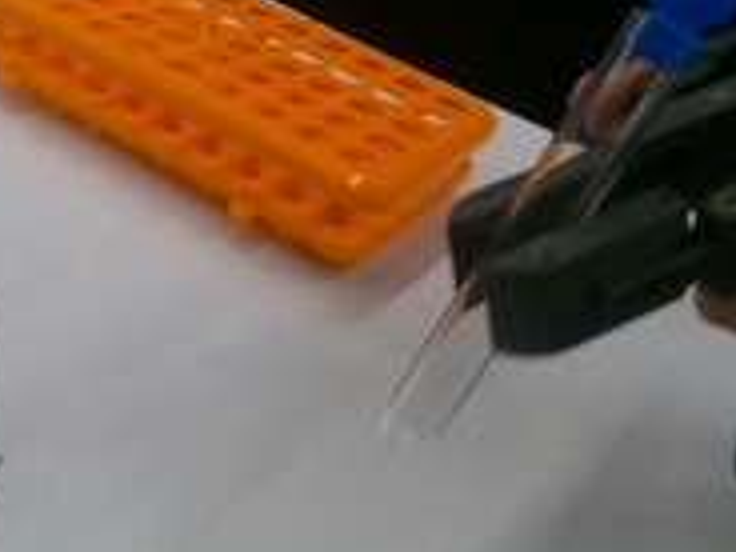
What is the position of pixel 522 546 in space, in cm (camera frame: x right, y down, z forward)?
(4.7, 8.4, 27.1)

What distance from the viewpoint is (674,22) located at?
164 mm

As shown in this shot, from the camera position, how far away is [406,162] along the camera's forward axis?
0.350 metres

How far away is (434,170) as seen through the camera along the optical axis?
362mm

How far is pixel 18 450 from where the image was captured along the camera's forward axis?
242mm

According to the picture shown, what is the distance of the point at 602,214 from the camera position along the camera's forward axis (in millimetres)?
174

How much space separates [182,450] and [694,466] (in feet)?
0.613

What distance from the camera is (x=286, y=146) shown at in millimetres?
339

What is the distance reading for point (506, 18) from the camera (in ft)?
3.725

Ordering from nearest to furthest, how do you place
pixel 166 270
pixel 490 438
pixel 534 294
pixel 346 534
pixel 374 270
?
pixel 534 294 → pixel 346 534 → pixel 490 438 → pixel 166 270 → pixel 374 270

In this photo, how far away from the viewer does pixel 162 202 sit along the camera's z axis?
1.204ft

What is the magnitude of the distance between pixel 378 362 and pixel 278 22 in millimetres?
200

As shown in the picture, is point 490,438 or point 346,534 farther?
point 490,438

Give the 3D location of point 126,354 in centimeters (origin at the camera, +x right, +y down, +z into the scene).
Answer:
(-8.3, 2.6, 28.8)

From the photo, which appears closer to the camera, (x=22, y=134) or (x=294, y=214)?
(x=294, y=214)

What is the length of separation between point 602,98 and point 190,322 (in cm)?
17.8

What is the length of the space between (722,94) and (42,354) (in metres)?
0.210

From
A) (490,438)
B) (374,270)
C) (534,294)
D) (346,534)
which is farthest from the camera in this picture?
(374,270)

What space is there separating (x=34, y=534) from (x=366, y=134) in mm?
207

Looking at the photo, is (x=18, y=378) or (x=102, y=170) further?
(x=102, y=170)

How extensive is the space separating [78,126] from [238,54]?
0.271 ft

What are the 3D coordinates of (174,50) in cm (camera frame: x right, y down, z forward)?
(-8.5, -9.9, 37.7)

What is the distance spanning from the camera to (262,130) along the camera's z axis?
0.343 metres
